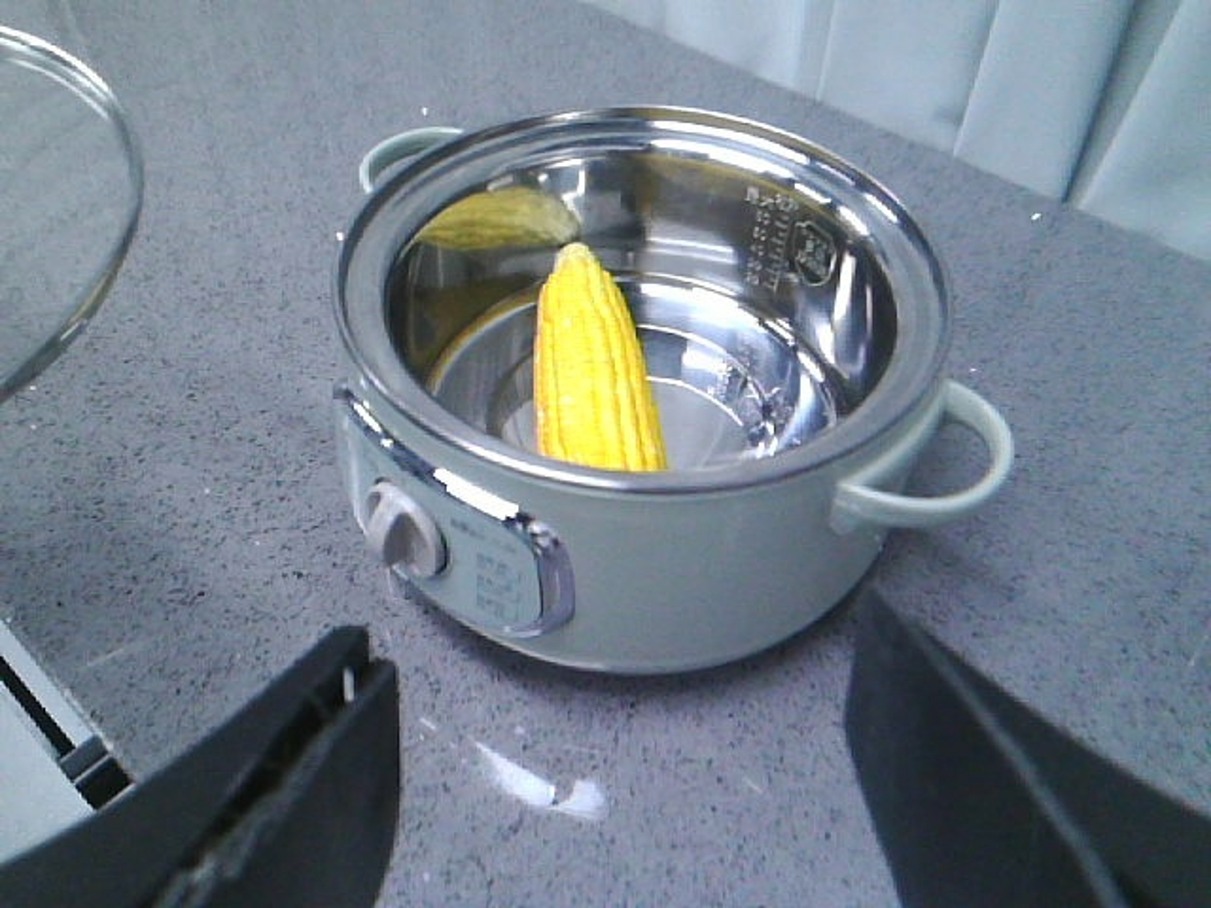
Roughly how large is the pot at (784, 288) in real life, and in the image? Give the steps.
True span ≈ 22.0 cm
Opposite edges: (339, 425), (945, 353)
Span in the image = √((945 − 339)² + (425 − 353)²) = 610 px
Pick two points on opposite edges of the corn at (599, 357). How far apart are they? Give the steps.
True span ≈ 4.6 cm
Opposite edges: (535, 363), (642, 354)
Span in the image = √((642 − 535)² + (363 − 354)²) = 107 px
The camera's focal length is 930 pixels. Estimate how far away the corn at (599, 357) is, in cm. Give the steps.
Distance = focal length × true span ÷ span in the image = 930 × 4.6 ÷ 107 = 40.0 cm
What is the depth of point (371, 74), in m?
0.746
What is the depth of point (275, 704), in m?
0.092
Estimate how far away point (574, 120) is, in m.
0.435
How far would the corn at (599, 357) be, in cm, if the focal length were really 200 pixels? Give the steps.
Distance = focal length × true span ÷ span in the image = 200 × 4.6 ÷ 107 = 8.6 cm
